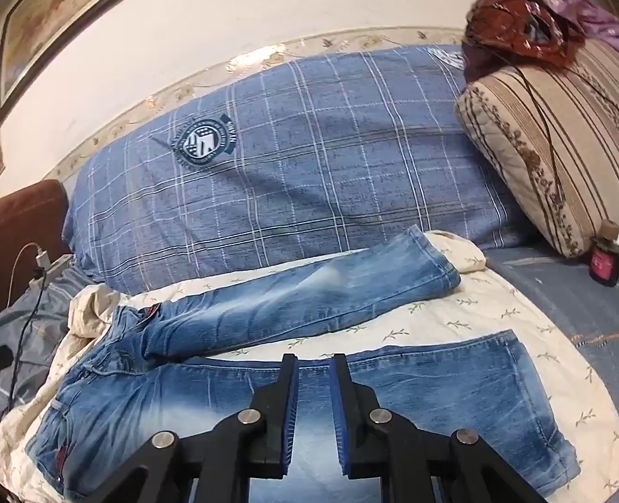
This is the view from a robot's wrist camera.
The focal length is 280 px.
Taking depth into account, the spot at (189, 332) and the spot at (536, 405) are 14.6 inches apart.
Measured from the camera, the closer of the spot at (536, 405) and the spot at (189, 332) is the spot at (536, 405).
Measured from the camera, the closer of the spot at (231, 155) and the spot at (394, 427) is the spot at (394, 427).
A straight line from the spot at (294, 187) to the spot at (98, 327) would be 19.5 inches long.
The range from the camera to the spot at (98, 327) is 18.0 inches.
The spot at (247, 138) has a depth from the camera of 21.3 inches.
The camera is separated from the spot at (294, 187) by 20.5 inches.
